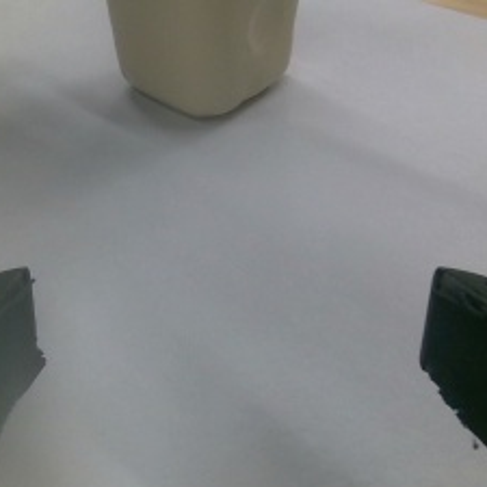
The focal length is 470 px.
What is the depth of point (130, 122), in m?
0.259
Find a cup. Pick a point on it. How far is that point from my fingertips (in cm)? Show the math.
Where the fingertips would meet: at (224, 286), depth ≈ 11.2 cm
Cup: at (204, 55), depth ≈ 22.1 cm
Forward = object depth - fingertip depth = 22.1 - 11.2 = 10.9 cm
Right of the fingertips ≈ -0.1 cm
Down from the fingertips ≈ -10.3 cm
Distance = sqrt(forward^2 + right^2 + down^2) = sqrt(10.9^2 + (-0.1)^2 + (-10.3)^2) = 15.0 cm
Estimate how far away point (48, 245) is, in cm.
20.3
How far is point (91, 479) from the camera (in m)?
0.142
